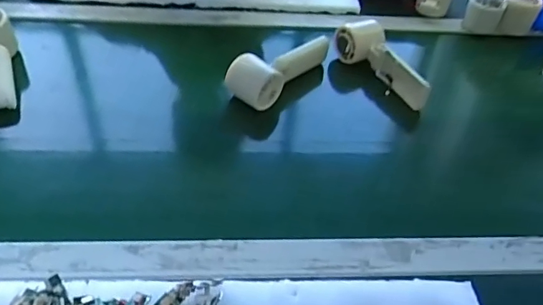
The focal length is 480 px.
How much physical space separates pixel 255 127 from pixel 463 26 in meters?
0.409

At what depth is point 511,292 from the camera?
0.490 meters

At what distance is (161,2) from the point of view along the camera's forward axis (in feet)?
2.607

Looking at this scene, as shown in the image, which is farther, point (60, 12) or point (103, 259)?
point (60, 12)

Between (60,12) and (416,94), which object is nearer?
(416,94)

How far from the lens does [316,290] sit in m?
0.414

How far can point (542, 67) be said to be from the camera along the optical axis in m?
0.840

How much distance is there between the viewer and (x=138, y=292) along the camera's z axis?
1.263ft

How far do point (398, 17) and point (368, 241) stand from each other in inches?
19.47

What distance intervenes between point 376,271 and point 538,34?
58.6 cm

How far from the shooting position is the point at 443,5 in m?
0.803

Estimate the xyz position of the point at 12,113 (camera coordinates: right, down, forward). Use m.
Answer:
(-0.318, -0.048, 0.594)

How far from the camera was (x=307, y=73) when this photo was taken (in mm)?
705

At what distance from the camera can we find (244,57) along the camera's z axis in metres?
0.605

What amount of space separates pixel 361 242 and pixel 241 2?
0.486 meters

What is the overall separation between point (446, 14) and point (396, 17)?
0.081 meters

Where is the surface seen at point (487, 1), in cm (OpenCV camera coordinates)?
(34.5, -24.1, 77.1)

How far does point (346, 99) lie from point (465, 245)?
327 mm

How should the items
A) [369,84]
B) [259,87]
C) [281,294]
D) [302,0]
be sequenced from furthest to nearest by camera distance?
[302,0] → [369,84] → [259,87] → [281,294]

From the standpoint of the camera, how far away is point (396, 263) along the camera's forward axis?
0.470 m

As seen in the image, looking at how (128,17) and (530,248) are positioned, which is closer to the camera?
(530,248)

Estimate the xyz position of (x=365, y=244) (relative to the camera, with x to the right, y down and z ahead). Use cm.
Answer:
(9.4, 9.1, 47.9)

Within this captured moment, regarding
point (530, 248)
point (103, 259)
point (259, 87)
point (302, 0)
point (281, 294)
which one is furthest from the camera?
point (302, 0)
